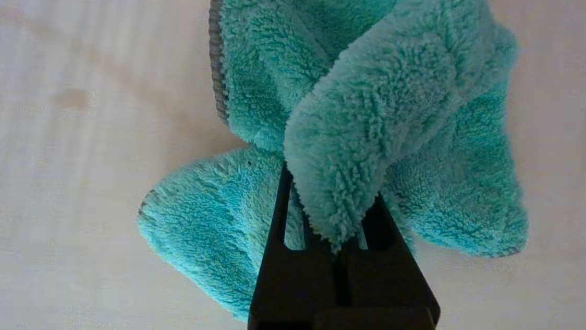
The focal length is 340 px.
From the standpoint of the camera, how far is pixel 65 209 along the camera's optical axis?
17.1cm

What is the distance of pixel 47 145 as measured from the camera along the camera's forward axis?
172 mm

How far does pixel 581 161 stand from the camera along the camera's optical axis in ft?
0.532

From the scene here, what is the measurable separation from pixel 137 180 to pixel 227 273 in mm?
70

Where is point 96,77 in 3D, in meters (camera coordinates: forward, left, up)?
(0.169, 0.099, 0.044)

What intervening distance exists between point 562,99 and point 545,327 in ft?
0.388

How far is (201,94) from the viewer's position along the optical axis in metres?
0.167

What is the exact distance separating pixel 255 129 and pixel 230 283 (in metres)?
0.063

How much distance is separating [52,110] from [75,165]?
3.1cm

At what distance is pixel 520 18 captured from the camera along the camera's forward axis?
0.158m

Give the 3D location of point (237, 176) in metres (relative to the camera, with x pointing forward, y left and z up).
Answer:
(0.133, 0.022, -0.004)

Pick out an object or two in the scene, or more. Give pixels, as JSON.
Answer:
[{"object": "cloth", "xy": [359, 102]}]

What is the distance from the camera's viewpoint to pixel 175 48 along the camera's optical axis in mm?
166

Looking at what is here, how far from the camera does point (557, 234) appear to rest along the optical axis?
16.8cm

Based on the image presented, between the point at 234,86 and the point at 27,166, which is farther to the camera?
the point at 27,166

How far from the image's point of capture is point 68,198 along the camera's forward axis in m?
0.171
